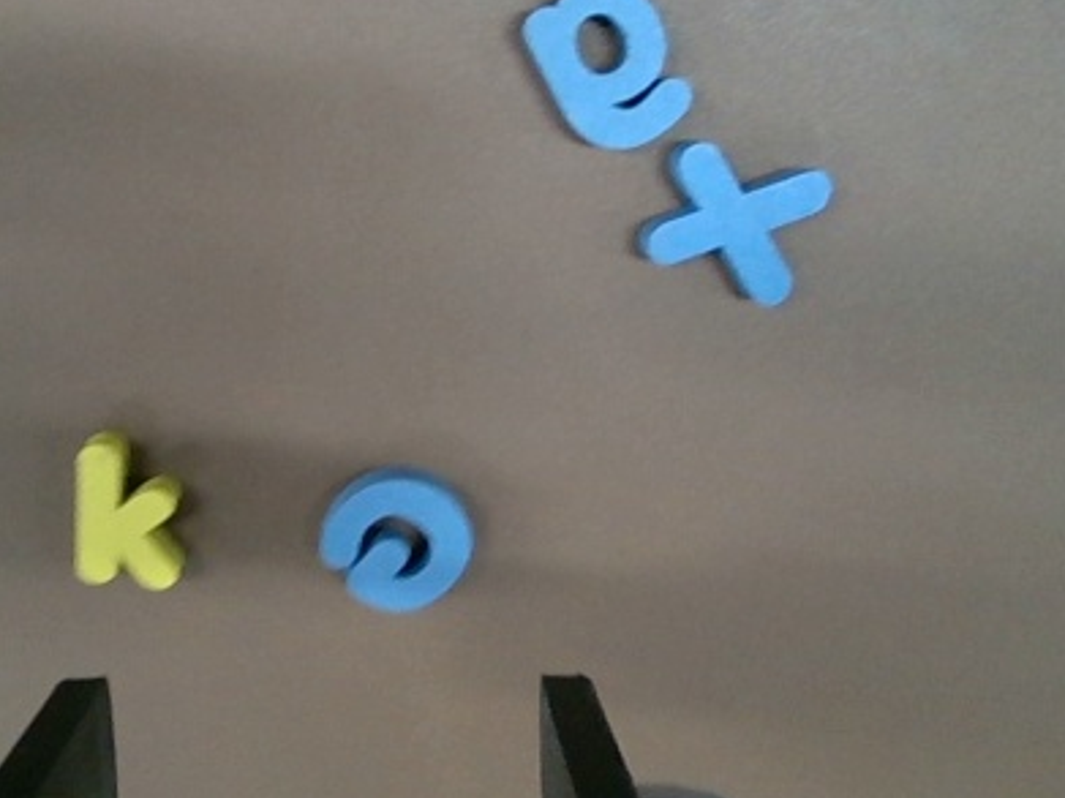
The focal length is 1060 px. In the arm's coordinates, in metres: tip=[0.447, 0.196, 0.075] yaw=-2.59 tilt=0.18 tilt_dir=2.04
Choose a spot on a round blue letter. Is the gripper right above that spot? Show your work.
Round blue letter: pixel (396, 540)
Where the gripper would land: (346, 521)
Offset right in the picture ≈ 0.011 m
Offset up in the picture ≈ -0.005 m
Picture right, in the arm's axes = (cos(yaw), sin(yaw)) = (cos(-2.59), sin(-2.59)) = (-0.852, -0.524)
Picture up, in the arm's axes = (-sin(yaw), cos(yaw)) = (0.524, -0.852)
Move = offset right × picture right + offset up × picture up = 0.011 × (-0.852, -0.524) + (-0.005) × (0.524, -0.852) = (-0.012, -0.002) m
Goal = tip + move = (0.447, 0.196) + (-0.012, -0.002) = (0.435, 0.194) m
Distance to move = √((-0.012)² + (-0.002)²) = 0.012 m
Lined up (within 0.02 m)? 0.012 < 0.02, so yes
